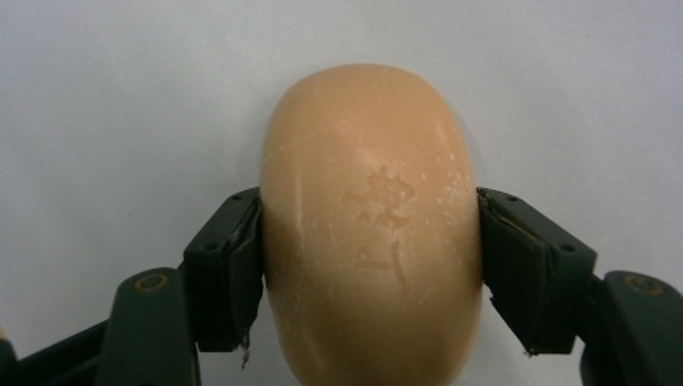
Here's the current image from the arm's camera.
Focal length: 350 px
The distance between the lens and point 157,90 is 4.3 inches.
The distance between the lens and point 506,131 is 4.5 inches.
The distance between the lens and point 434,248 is 3.0 inches.
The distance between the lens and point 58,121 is 4.2 inches.
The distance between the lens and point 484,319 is 4.4 inches.
